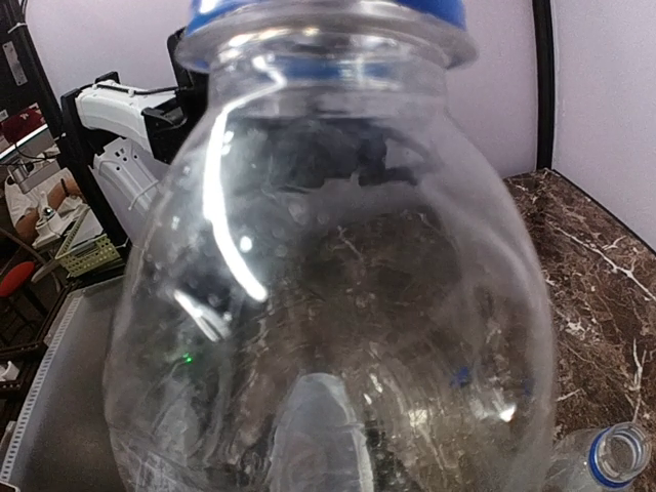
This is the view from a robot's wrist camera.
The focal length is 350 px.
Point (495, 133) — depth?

Looks like 68.5 centimetres.

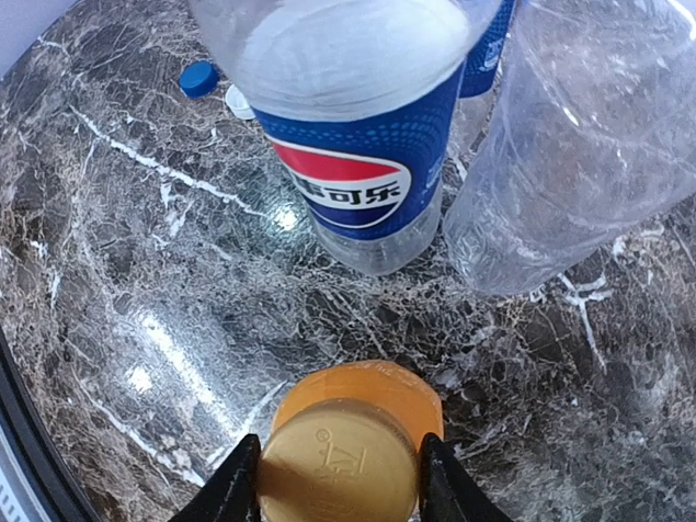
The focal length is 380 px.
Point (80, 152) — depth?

Looks like 26.6 centimetres.

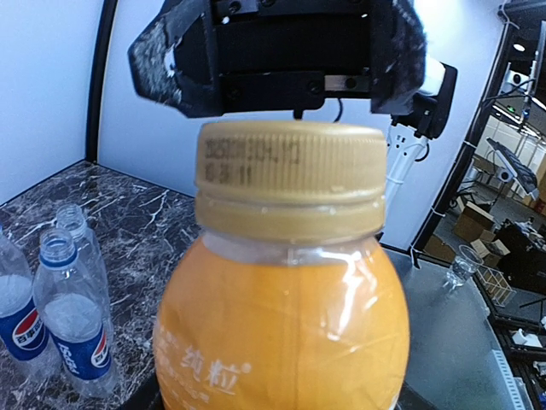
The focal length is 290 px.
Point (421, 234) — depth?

Looks like 74.7 centimetres.

